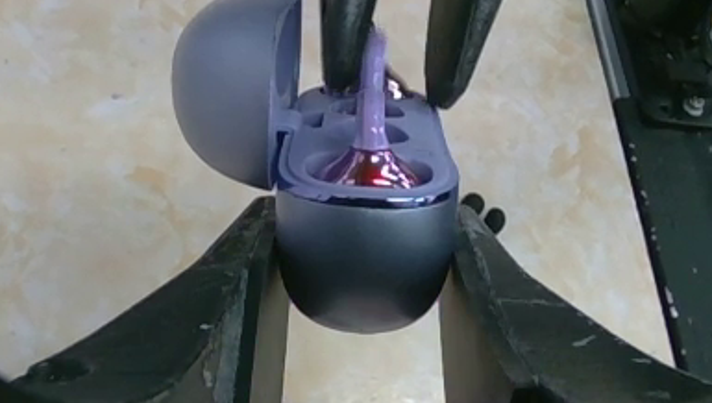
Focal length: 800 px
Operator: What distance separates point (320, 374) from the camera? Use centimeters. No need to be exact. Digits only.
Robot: 38
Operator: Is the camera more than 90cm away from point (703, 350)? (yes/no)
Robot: no
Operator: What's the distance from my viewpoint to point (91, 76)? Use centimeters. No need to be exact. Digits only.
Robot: 44
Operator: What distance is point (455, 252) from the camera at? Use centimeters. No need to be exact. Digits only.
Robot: 12
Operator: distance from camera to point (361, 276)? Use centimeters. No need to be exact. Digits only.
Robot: 11
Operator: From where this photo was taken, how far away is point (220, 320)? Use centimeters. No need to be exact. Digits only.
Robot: 9
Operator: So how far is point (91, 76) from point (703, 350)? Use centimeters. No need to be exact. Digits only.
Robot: 36
